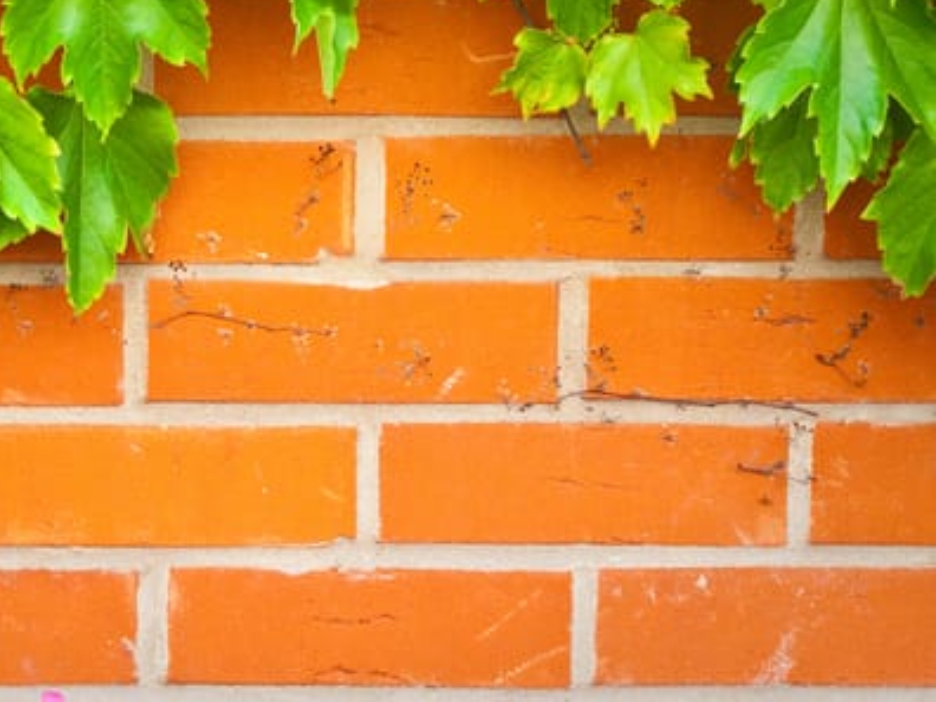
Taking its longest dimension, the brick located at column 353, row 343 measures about 0.22 metres.
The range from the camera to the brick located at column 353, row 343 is 1.21 metres.
